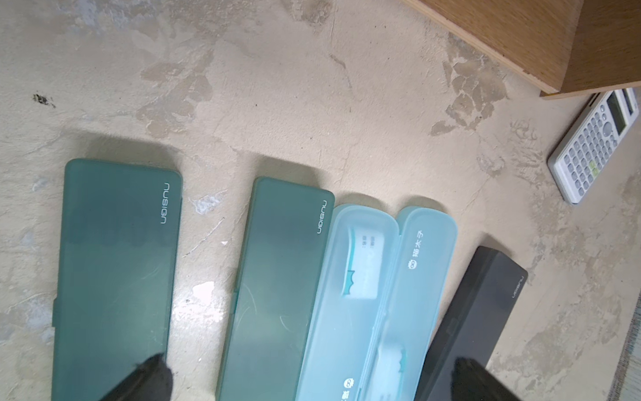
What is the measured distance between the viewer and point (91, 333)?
19.4 centimetres

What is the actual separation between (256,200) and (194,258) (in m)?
0.07

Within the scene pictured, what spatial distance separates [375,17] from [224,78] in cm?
15.0

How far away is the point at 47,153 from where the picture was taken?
0.20 metres

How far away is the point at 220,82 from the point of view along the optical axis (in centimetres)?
23.2

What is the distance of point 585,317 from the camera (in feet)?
1.56

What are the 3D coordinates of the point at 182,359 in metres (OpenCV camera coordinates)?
(-0.117, 0.127, 0.246)

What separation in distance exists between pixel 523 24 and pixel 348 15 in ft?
0.64

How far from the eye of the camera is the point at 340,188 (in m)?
0.28

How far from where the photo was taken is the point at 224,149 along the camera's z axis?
0.783ft

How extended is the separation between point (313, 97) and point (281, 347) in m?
0.20

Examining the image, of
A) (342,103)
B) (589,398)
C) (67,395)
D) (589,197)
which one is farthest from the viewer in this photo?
(589,398)

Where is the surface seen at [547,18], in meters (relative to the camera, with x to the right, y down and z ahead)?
(0.246, -0.185, 0.329)

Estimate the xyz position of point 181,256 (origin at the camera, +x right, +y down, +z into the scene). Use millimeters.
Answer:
(-113, 42, 236)

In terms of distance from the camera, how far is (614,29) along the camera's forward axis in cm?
31.6

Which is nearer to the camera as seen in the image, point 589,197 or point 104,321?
point 104,321

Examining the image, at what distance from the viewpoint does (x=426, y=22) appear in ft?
0.97

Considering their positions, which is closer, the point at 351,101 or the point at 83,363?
the point at 83,363

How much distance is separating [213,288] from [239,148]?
114 millimetres

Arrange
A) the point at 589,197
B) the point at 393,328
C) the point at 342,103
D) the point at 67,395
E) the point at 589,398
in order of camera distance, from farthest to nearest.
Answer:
the point at 589,398 > the point at 589,197 > the point at 393,328 > the point at 342,103 > the point at 67,395

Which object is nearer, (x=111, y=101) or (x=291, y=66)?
(x=111, y=101)

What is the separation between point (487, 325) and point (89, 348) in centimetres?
39.3

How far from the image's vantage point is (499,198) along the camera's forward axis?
368 millimetres
